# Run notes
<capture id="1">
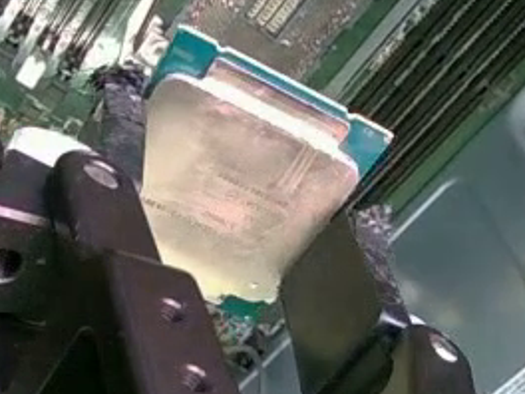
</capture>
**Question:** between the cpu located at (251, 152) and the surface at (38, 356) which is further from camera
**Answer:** The cpu located at (251, 152)

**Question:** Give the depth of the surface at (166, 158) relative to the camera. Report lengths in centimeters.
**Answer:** 14.4cm

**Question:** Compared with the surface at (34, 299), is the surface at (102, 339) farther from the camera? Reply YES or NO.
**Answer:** NO

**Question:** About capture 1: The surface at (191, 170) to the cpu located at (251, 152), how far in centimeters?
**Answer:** 1.1cm

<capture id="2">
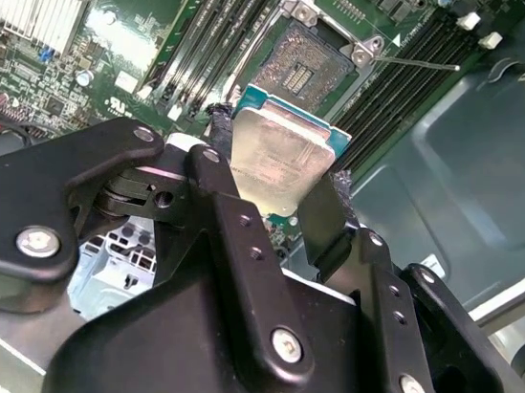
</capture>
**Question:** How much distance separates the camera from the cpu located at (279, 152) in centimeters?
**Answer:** 14.4cm

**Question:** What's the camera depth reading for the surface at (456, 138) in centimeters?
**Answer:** 24.2cm

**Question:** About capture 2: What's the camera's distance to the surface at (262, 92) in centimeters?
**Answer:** 13.5cm

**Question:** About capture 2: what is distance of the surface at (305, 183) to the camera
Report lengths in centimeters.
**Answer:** 15.4cm

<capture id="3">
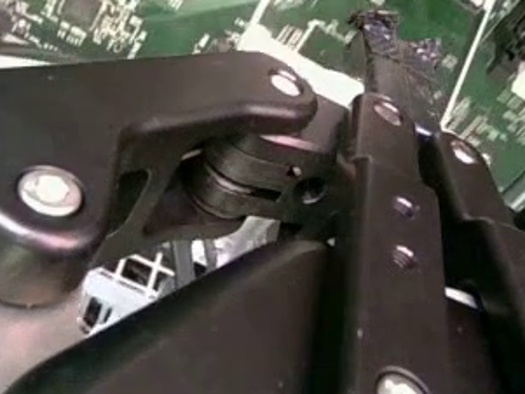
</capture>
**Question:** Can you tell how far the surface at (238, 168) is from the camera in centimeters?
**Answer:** 11.0cm

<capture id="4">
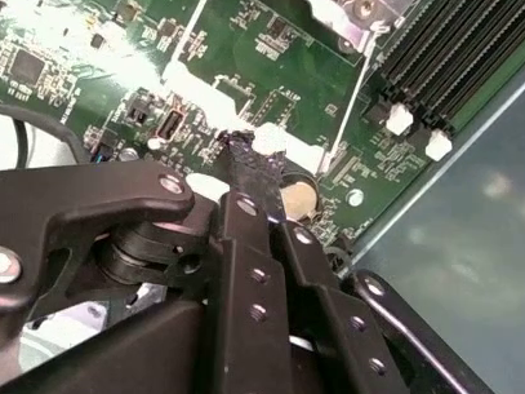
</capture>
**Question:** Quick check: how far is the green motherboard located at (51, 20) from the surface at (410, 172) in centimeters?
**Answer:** 15.9cm

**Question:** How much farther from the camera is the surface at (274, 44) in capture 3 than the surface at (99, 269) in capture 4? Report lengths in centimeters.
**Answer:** 11.9cm

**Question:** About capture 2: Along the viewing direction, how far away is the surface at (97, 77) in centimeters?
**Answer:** 25.2cm

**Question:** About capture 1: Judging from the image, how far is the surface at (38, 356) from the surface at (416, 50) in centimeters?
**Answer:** 21.3cm

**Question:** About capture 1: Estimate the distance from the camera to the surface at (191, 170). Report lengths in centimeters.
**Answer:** 14.5cm

